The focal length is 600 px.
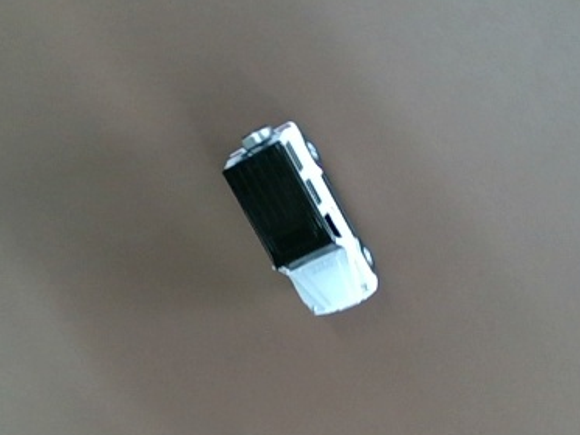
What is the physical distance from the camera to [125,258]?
448 millimetres

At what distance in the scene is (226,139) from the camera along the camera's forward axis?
0.410m

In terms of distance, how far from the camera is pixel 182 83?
0.405 meters

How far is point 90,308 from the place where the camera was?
466 millimetres

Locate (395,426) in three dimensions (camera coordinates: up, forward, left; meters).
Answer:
(-0.153, 0.442, -0.077)

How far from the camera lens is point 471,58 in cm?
36.9

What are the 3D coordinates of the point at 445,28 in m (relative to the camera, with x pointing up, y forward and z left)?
(0.111, 0.367, -0.091)

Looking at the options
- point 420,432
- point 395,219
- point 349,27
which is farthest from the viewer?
point 420,432

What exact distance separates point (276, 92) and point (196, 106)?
0.182 ft

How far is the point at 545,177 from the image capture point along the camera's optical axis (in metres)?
0.379

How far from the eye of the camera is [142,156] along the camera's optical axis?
42.4 centimetres

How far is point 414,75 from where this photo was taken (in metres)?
0.377

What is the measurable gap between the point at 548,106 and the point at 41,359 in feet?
1.386

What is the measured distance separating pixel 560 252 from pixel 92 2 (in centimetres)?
34.5

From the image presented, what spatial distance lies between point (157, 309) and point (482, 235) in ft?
0.784

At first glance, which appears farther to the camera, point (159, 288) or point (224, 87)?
point (159, 288)

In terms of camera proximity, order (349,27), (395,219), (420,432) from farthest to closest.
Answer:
(420,432) → (395,219) → (349,27)

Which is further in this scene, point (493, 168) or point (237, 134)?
point (237, 134)

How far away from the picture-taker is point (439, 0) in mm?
364

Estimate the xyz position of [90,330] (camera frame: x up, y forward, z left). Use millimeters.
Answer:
(-91, 471, 161)

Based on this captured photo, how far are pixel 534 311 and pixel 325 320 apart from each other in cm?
13.7

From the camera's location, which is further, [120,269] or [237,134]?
[120,269]

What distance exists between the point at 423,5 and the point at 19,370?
42.4 cm
